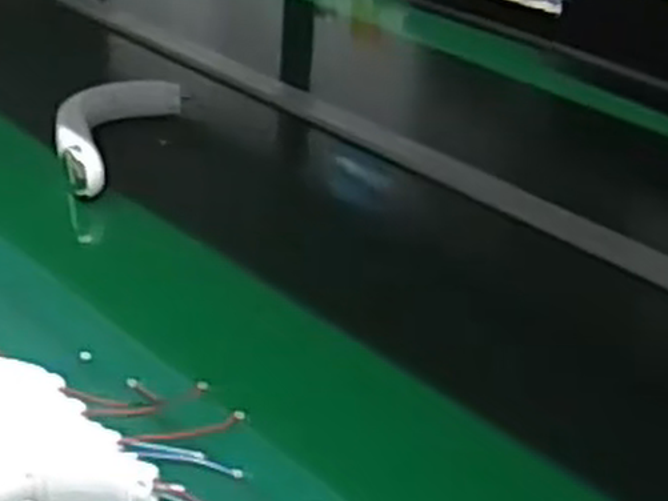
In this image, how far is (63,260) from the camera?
895 mm

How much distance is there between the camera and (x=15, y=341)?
2.419 feet

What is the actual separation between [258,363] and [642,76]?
87.2cm

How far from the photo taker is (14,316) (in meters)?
0.775

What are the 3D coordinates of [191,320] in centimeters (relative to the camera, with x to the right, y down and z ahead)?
(-11.3, 5.5, 80.3)

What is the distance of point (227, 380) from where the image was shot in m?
0.733

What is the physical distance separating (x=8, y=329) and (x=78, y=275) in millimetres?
125

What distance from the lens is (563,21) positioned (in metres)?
1.419

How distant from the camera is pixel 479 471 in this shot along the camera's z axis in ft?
2.323

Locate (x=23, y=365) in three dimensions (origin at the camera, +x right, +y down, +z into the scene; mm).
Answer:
(-211, 78, 689)

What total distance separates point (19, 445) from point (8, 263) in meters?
0.294

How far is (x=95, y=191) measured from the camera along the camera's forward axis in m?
0.961

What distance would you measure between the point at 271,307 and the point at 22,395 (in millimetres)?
233

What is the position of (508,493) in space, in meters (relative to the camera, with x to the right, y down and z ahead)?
(0.122, 0.169, 0.710)

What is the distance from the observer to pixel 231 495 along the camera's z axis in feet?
2.053

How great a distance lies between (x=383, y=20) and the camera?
200.7 centimetres
